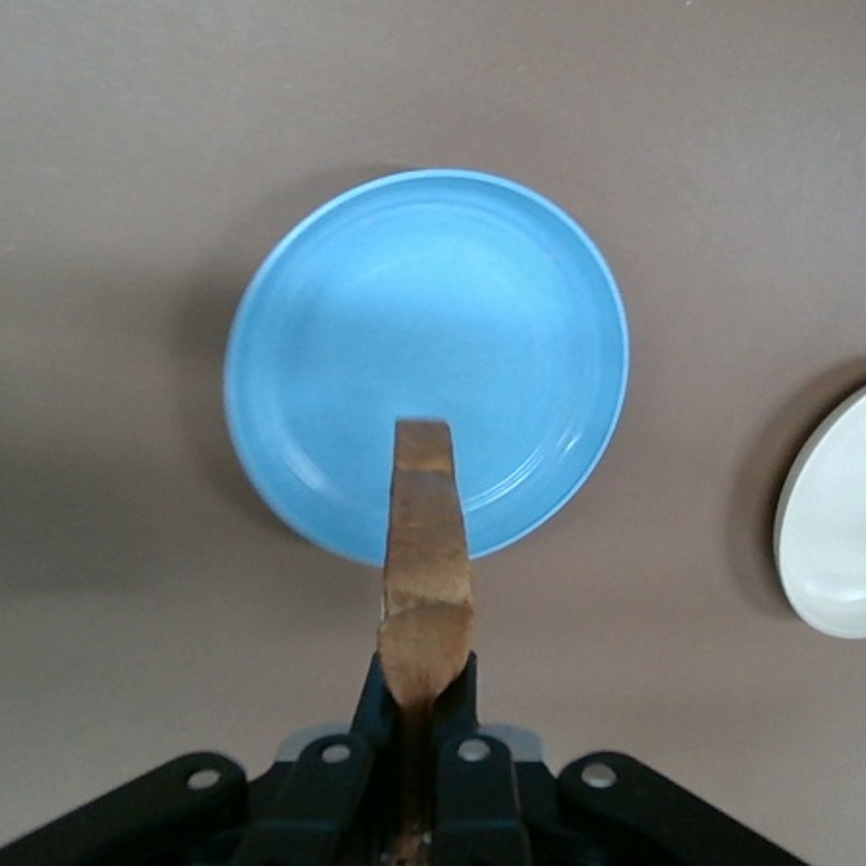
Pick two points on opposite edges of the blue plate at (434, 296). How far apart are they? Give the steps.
Physical size ≈ 20.1 cm
Edge pixels: (225, 381), (627, 349)
Size in the image = √((627 - 225)² + (381 - 349)²) = 403 px
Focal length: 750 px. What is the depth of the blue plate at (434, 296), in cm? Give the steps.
Distance from the camera = focal length · physical size / size in the image = 750 · 20.1 / 403 = 37.4 cm
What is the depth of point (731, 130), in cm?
39.7
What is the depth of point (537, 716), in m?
0.492
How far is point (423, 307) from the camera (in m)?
0.362
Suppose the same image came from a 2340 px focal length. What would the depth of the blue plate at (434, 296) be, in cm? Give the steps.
Distance from the camera = focal length · physical size / size in the image = 2340 · 20.1 / 403 = 116.7 cm
